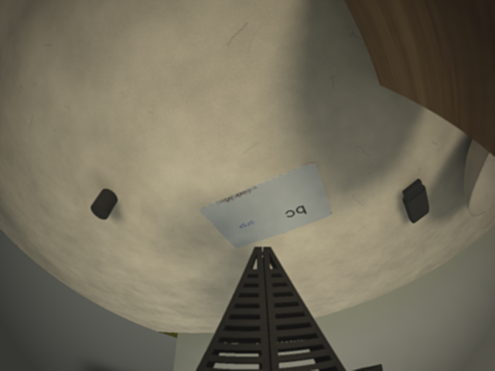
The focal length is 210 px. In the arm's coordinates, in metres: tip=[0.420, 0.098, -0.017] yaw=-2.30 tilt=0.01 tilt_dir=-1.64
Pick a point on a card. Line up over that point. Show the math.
Card: pixel (271, 207)
Spot straight below the gripper: (259, 211)
Error right in the image ≈ 0.008 m
Error up in the image ≈ 0.003 m
Image right, in the arm's axes = (cos(yaw), sin(yaw)) = (cos(-2.30), sin(-2.30)) = (-0.666, -0.746)
Image up, in the arm's axes = (-sin(yaw), cos(yaw)) = (0.746, -0.666)
Move = error right · image right + error up · image up = 0.008 · (-0.666, -0.746) + 0.003 · (0.746, -0.666) = (-0.003, -0.008) m
Target = tip + move = (0.420, 0.098) + (-0.003, -0.008) = (0.417, 0.090) m
Length of the move = √((-0.003)² + (-0.008)²) = 0.009 m
Already lined up (within 0.02 m)? 0.009 < 0.02, so yes
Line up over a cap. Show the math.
Cap: pixel (104, 204)
Spot straight below the gripper: (259, 211)
Error right in the image ≈ -0.111 m
Error up in the image ≈ 0.018 m
Image right, in the arm's axes = (cos(yaw), sin(yaw)) = (cos(-2.30), sin(-2.30)) = (-0.666, -0.746)
Image up, in the arm's axes = (-sin(yaw), cos(yaw)) = (0.746, -0.666)
Move = error right · image right + error up · image up = -0.111 · (-0.666, -0.746) + 0.018 · (0.746, -0.666) = (0.087, 0.071) m
Target = tip + move = (0.420, 0.098) + (0.087, 0.071) = (0.507, 0.169) m
Length of the move = √(0.087² + 0.071²) = 0.112 m
Already lined up (within 0.02 m)? 0.112 ≥ 0.02, so no
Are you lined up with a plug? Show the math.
Plug: pixel (415, 201)
Spot straight below the gripper: (259, 211)
Error right in the image ≈ 0.133 m
Error up in the image ≈ 0.012 m
Image right, in the arm's axes = (cos(yaw), sin(yaw)) = (cos(-2.30), sin(-2.30)) = (-0.666, -0.746)
Image up, in the arm's axes = (-sin(yaw), cos(yaw)) = (0.746, -0.666)
Move = error right · image right + error up · image up = 0.133 · (-0.666, -0.746) + 0.012 · (0.746, -0.666) = (-0.080, -0.107) m
Target = tip + move = (0.420, 0.098) + (-0.080, -0.107) = (0.340, -0.009) m
Length of the move = √((-0.080)² + (-0.107)²) = 0.134 m
Lined up (within 0.02 m)? 0.134 ≥ 0.02, so no
